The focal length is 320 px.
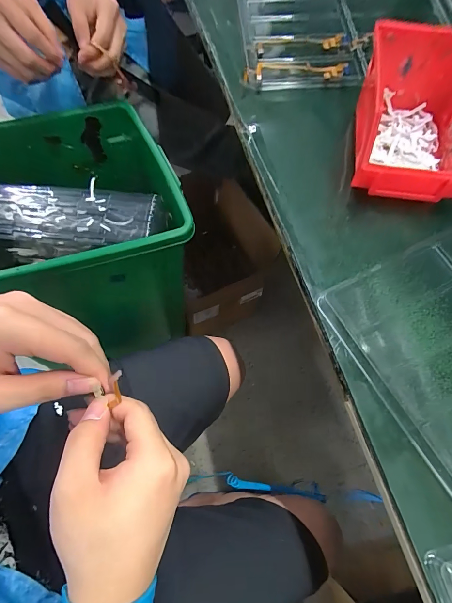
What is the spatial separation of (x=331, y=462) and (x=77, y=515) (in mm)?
886

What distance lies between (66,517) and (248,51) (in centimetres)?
52.8

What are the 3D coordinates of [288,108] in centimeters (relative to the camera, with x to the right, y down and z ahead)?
(7.3, -21.6, 43.0)

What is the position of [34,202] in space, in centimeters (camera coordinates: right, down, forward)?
(-32.7, -15.5, 59.0)

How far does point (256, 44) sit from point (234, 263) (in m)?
0.63

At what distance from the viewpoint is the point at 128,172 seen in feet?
2.35

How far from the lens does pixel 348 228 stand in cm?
33.7

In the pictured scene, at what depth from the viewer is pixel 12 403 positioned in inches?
7.29

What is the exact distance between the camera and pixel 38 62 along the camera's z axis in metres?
0.54

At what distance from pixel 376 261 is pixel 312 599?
0.89 metres

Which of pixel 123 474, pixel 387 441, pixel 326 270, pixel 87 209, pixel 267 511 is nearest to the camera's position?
pixel 123 474

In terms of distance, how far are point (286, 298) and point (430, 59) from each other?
895mm

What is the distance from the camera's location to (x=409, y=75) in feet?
1.27

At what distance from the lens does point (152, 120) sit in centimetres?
86.2

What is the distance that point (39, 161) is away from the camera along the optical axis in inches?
26.19

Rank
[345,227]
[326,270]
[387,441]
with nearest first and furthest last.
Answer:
[387,441] < [326,270] < [345,227]

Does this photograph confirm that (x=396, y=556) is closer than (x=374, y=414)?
No

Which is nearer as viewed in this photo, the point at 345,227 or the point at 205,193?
the point at 345,227

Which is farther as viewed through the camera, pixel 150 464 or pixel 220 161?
pixel 220 161

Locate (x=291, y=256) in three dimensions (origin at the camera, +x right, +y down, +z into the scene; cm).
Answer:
(6.3, -3.7, 32.1)

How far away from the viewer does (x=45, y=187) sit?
1.965ft

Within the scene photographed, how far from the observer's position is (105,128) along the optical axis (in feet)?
2.23

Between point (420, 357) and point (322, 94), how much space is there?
1.093ft
